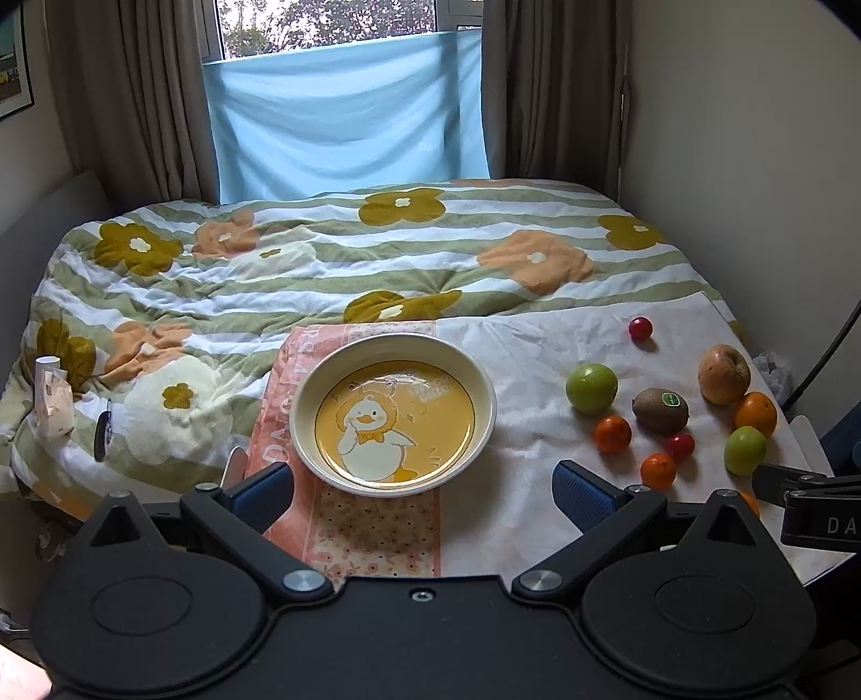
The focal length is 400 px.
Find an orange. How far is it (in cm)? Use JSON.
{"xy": [611, 433], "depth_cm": 34.8}
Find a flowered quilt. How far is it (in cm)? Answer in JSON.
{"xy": [166, 309], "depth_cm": 89.7}
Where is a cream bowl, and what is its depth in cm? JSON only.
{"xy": [431, 351], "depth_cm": 43.9}
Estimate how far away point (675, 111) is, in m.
0.902
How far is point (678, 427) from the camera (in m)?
0.355
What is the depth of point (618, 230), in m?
1.039
